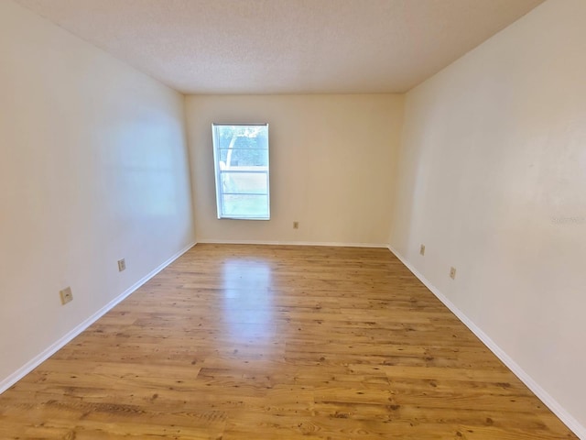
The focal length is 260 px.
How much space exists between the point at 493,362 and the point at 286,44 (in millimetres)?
2813

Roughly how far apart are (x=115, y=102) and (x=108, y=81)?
172mm

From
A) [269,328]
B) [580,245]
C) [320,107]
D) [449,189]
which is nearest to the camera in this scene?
[580,245]

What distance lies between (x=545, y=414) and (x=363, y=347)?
39.5 inches

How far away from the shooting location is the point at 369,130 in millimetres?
3783

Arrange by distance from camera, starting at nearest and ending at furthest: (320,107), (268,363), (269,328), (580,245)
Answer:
1. (580,245)
2. (268,363)
3. (269,328)
4. (320,107)

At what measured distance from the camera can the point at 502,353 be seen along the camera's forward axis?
5.96 ft

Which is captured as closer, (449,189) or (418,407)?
(418,407)

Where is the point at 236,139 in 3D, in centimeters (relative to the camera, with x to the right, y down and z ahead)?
(-86, -122, 394)

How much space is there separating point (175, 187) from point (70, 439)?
2814mm

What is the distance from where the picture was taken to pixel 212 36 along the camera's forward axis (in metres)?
1.96

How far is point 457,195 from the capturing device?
2398mm

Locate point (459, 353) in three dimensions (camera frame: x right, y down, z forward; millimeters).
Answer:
(1206, 967, 1880)

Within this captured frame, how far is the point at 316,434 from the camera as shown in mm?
1297

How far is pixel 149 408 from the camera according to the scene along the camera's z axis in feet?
4.70

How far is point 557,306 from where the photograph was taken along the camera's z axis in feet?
4.73

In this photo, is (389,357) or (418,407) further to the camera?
(389,357)

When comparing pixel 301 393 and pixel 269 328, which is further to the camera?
pixel 269 328

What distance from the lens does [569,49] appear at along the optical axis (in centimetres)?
140

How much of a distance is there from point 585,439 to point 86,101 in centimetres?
377

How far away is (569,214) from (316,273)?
2262mm

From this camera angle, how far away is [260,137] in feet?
12.8

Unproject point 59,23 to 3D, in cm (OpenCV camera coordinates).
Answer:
(-160, -135, 178)
